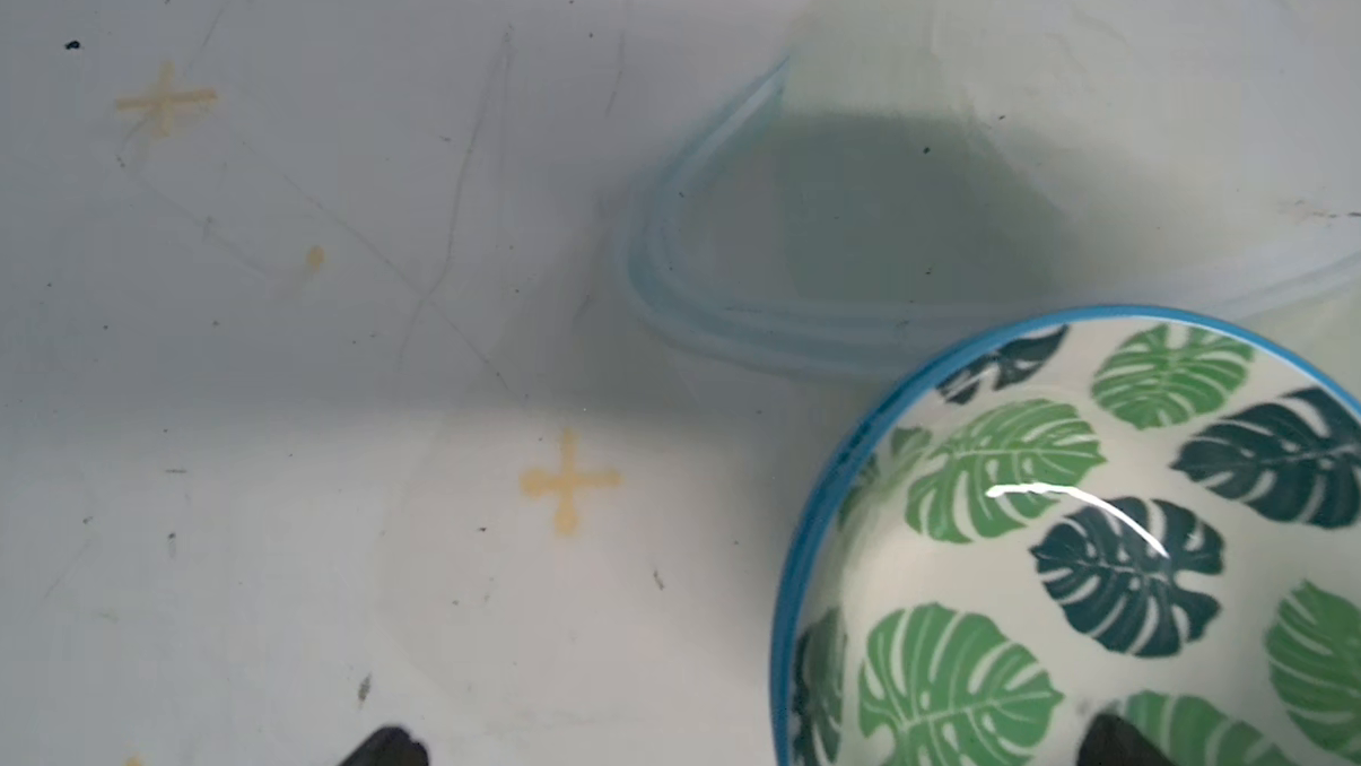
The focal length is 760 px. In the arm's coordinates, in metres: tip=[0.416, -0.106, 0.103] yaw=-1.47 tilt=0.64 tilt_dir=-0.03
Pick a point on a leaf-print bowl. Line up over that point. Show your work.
Leaf-print bowl: pixel (1122, 520)
Where the gripper would land: (716, 577)
Offset right in the image ≈ 0.091 m
Offset up in the image ≈ 0.014 m
Image right, in the arm's axes = (cos(yaw), sin(yaw)) = (cos(-1.47), sin(-1.47)) = (0.101, -0.995)
Image up, in the arm's axes = (-sin(yaw), cos(yaw)) = (0.995, 0.101)
Move = offset right * image right + offset up * image up = 0.091 * (0.101, -0.995) + 0.014 * (0.995, 0.101) = (0.023, -0.089) m
Target = tip + move = (0.416, -0.106) + (0.023, -0.089) = (0.439, -0.195) m
Distance to move = sqrt(0.023^2 + (-0.089)^2) = 0.092 m
Lined up before moving (within 0.02 m)? 0.092 >= 0.02, so no
